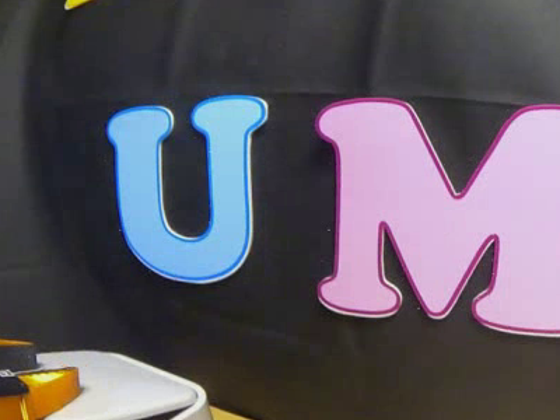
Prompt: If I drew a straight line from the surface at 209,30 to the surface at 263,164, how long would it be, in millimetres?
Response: 284 millimetres

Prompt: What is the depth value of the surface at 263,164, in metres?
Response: 0.705 metres

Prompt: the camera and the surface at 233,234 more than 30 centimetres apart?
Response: Yes

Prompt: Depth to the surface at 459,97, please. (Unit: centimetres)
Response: 53.9 centimetres

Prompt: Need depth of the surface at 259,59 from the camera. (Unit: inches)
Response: 27.5 inches

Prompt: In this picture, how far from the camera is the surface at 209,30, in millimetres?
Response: 704 millimetres

